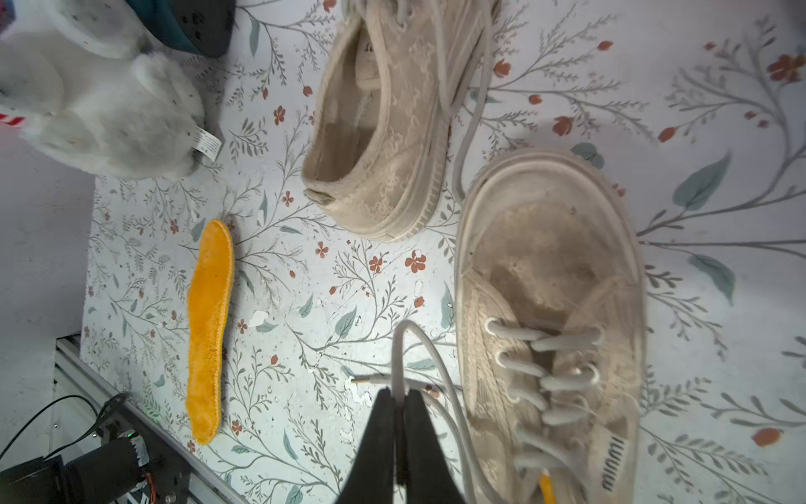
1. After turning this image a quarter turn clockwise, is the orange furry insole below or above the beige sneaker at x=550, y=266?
above
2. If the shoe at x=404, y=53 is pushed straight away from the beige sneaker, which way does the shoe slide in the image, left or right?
left
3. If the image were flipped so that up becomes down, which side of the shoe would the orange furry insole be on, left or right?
left
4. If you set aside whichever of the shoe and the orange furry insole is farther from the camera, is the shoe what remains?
yes
